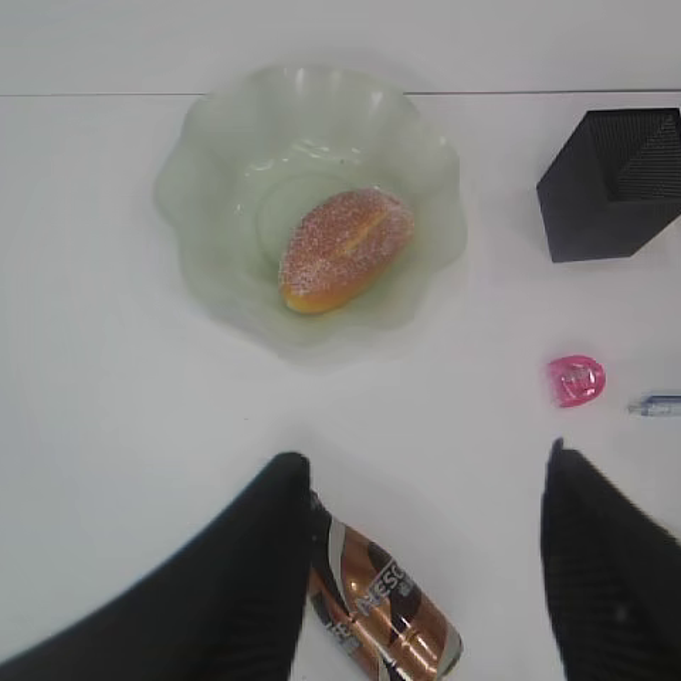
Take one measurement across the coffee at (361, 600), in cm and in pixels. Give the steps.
True span ≈ 5.5 cm
Edge pixels: (328, 630), (399, 568)
Apparent span = √((399 - 328)² + (630 - 568)²) = 94 px
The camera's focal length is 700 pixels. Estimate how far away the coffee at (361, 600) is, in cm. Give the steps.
Depth = focal length × true span / apparent span = 700 × 5.5 / 94 = 41.0 cm
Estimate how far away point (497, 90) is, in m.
0.609
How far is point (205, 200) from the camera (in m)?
0.502
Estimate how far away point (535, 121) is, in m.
0.606
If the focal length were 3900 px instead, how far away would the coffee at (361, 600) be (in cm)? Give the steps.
Depth = focal length × true span / apparent span = 3900 × 5.5 / 94 = 228.2 cm
